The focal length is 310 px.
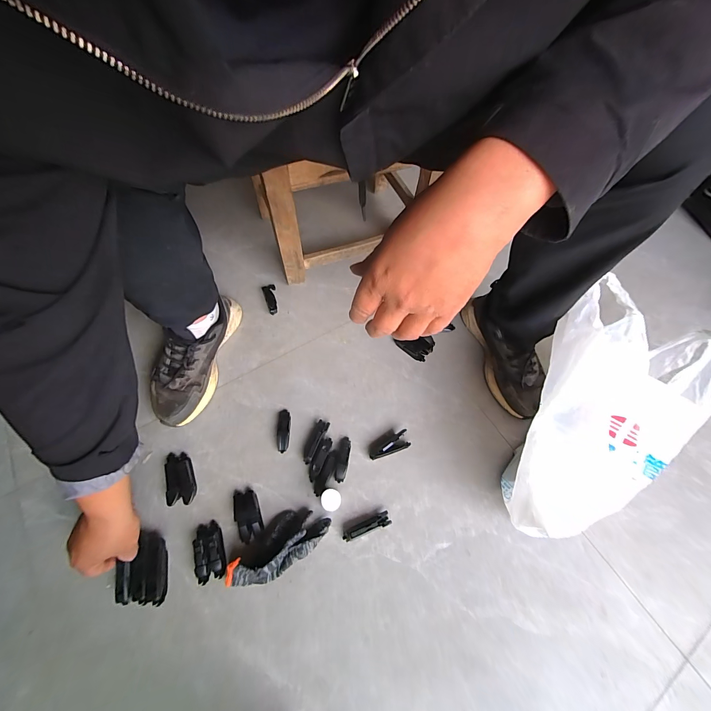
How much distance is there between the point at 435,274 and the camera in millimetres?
230

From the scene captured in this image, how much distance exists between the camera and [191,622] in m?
0.470

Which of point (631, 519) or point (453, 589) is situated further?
point (631, 519)

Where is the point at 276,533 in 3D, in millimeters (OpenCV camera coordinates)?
(-129, 290, 511)

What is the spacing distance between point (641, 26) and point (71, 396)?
483 mm

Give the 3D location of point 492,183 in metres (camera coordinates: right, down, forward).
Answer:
(0.086, -0.108, 0.194)

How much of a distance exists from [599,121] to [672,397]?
1.871ft

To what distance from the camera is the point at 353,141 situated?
0.225 metres

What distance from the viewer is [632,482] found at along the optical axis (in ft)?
1.714

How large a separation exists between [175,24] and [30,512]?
0.749 m

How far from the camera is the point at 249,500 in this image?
0.544 metres

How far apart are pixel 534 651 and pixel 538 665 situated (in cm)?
1.5

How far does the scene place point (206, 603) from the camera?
19.04 inches

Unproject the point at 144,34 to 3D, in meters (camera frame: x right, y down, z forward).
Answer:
(-0.068, -0.104, 0.100)

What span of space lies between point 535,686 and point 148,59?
29.75 inches

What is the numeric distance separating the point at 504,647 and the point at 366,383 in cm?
47.7

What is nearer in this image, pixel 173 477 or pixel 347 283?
pixel 173 477

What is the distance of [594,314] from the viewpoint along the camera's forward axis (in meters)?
0.482

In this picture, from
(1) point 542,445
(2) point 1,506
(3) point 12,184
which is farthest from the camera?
(2) point 1,506

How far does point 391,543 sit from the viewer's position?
53.7cm

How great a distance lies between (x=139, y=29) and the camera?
10.0 cm

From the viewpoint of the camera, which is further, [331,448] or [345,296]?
[345,296]

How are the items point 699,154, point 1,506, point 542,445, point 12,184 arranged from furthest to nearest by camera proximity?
point 1,506, point 542,445, point 699,154, point 12,184
